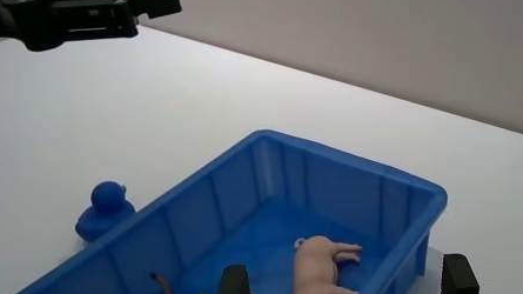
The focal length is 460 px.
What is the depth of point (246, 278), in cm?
16.7
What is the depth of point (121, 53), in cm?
75.3
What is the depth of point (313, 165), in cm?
38.7
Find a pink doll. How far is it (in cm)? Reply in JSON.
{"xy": [320, 286], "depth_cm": 31.7}
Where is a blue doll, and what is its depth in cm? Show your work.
Location: (105, 207)
Opposite edges: (75, 227), (125, 192)
Size in pixels = √((125 − 75)² + (227 − 192)²) = 61 px
Actual size ≈ 4.9 cm
Depth = focal length × actual size / size in pixels = 460 × 4.9 / 61 = 37.0 cm
